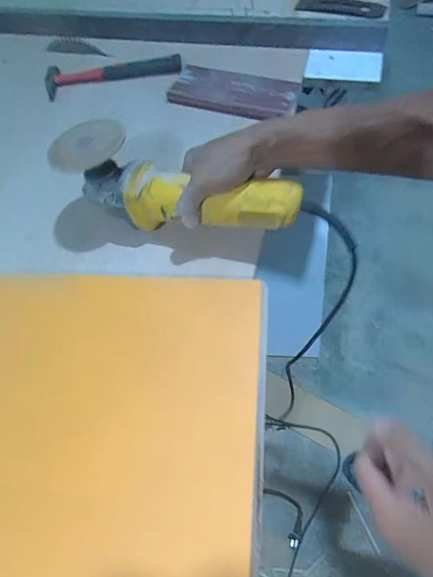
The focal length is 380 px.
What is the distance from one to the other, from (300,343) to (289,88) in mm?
760

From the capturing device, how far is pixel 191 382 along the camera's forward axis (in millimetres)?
465

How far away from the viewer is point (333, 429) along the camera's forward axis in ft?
3.56

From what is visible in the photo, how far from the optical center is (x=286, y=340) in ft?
3.78

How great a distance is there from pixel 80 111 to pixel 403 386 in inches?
43.90

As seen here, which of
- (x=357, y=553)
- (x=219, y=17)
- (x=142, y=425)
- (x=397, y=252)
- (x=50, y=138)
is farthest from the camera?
(x=397, y=252)

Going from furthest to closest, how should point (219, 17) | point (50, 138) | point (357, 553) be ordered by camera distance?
point (357, 553)
point (219, 17)
point (50, 138)

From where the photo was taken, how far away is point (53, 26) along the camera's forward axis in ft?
2.46

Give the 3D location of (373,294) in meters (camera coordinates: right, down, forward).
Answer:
(0.543, 0.022, 1.296)

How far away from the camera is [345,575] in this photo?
93.6 centimetres

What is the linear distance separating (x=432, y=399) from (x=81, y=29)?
1.29 m

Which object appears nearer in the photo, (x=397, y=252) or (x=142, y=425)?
(x=142, y=425)

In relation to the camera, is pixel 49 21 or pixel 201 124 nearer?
pixel 201 124

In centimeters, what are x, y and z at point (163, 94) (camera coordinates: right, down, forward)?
(-8.6, -31.6, 61.1)

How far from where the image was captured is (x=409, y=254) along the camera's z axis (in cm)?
132.3

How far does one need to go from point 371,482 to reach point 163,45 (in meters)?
0.77

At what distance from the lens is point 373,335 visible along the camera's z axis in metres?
1.23

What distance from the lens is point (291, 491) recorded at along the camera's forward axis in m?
1.02

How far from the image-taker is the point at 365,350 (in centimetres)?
121.1

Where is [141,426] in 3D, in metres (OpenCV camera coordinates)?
(-0.090, 0.166, 0.451)

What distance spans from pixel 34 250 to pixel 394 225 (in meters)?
1.22

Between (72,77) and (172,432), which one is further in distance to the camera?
(72,77)

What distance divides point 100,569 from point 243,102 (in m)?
0.62
